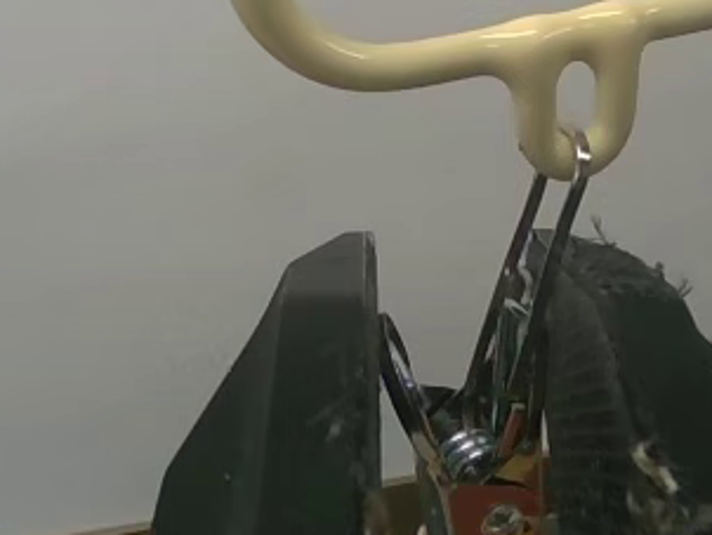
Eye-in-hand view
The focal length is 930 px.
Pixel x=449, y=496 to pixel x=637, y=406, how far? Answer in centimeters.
About 4.2 cm
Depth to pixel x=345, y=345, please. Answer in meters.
About 0.076 m
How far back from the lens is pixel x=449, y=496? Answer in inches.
About 4.2 in
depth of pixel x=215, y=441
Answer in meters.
About 0.072 m
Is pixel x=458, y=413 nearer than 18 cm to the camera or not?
Yes
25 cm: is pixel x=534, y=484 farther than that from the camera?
No
